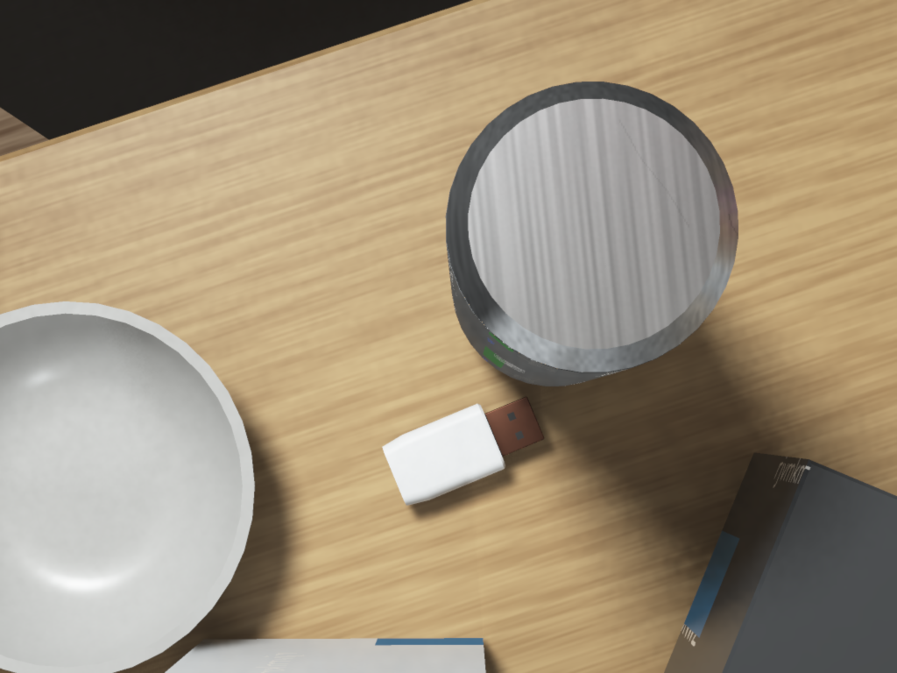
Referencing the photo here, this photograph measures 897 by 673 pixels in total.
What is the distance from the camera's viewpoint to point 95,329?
1.289 ft

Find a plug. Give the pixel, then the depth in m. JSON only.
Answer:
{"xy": [459, 449], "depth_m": 0.399}

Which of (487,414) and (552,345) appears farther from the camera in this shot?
(487,414)

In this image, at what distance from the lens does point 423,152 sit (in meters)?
0.413

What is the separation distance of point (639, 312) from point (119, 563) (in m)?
0.186

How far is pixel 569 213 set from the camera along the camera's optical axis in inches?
10.92

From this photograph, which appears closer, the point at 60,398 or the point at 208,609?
the point at 208,609

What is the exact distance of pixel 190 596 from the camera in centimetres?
38.9

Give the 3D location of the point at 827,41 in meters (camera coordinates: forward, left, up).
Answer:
(0.414, -0.101, 0.078)

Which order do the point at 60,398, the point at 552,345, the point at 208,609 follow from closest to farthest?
the point at 552,345 < the point at 208,609 < the point at 60,398

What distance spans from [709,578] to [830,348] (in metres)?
0.069

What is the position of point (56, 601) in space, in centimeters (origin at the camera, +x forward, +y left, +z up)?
(40.1, 10.1, -6.8)

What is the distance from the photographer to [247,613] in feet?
1.337

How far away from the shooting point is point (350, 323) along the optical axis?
411mm

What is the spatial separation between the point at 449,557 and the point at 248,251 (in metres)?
0.097

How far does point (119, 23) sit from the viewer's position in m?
1.021

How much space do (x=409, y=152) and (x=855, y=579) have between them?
0.160 m

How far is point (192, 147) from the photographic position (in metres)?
0.414
